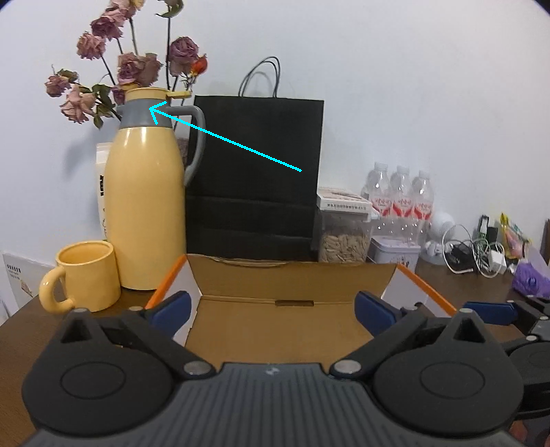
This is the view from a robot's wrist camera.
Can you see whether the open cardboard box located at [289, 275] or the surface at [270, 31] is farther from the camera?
The surface at [270, 31].
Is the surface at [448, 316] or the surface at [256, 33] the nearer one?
The surface at [448, 316].
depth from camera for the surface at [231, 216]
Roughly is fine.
490 mm.
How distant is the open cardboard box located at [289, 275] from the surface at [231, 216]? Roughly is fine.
185 mm.
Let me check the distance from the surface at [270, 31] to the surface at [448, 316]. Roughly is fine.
657 mm.
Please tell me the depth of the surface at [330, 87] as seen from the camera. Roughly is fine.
522 mm.
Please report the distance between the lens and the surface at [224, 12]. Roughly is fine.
458 mm.
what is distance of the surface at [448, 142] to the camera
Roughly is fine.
551 mm.
